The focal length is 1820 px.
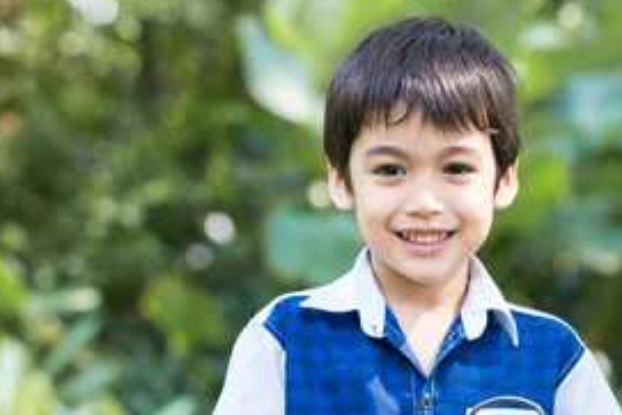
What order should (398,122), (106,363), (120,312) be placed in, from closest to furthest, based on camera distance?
(398,122) → (106,363) → (120,312)

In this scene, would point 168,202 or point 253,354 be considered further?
point 168,202

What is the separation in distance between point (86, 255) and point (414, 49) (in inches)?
253

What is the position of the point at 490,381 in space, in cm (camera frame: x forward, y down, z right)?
(211, 20, 21)

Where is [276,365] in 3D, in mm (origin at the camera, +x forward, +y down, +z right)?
(2141, 186, -40)

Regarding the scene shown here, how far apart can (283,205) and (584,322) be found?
191 centimetres

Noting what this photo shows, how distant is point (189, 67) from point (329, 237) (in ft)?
11.2

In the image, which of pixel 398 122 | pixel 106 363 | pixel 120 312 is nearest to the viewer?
pixel 398 122

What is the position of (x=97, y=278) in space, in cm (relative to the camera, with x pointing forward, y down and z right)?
(842, 33, -97)

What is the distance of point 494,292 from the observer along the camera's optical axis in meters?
2.18

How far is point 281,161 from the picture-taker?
8.42m

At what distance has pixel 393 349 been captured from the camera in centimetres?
211

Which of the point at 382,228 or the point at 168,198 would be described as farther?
the point at 168,198

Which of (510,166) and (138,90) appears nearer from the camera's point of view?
(510,166)

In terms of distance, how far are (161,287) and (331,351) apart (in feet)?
18.4

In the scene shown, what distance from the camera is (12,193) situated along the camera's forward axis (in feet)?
29.2

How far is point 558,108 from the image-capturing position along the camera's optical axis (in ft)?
27.5

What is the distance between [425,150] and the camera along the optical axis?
2.05 metres

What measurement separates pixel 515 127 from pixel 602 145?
6.15 m

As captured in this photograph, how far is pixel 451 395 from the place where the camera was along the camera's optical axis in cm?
209

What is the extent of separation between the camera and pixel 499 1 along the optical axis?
7774 millimetres

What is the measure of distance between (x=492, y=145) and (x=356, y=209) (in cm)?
18

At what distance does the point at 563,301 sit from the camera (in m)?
9.37
